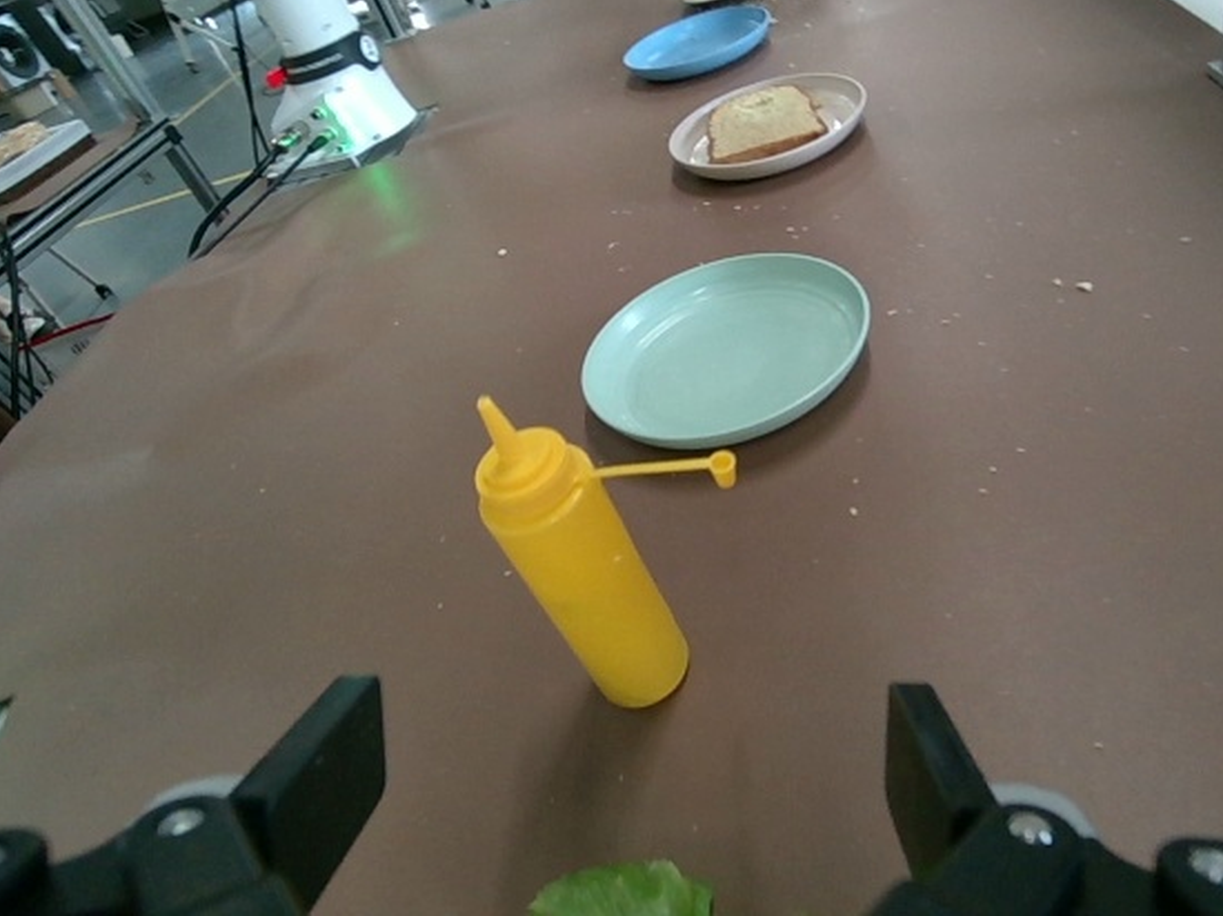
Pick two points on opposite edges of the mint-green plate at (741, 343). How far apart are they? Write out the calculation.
Actual size ≈ 19.6 cm
Edge pixels: (585, 398), (868, 304)
Size in pixels = √((868 − 585)² + (398 − 304)²) = 298 px
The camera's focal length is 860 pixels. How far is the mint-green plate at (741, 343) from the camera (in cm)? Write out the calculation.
Depth = focal length × actual size / size in pixels = 860 × 19.6 / 298 = 56.6 cm
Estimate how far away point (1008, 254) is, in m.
0.602
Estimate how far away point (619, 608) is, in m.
0.365
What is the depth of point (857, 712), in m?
0.374
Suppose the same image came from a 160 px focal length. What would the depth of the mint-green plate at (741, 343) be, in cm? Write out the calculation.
Depth = focal length × actual size / size in pixels = 160 × 19.6 / 298 = 10.5 cm
